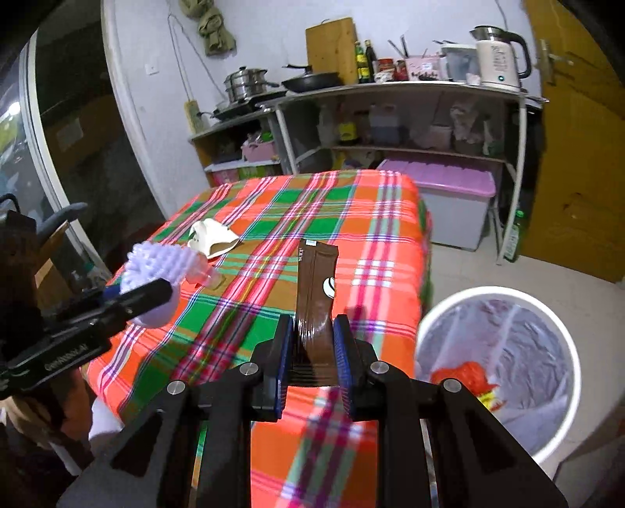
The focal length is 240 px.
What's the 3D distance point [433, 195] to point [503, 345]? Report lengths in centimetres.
73.3
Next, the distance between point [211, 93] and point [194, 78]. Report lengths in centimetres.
18.7
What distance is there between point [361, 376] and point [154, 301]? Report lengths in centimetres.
14.3
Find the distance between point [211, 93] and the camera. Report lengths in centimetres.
126.0
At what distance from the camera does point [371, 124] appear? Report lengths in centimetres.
102.0
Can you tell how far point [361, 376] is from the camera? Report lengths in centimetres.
7.3
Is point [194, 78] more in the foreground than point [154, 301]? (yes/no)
No.
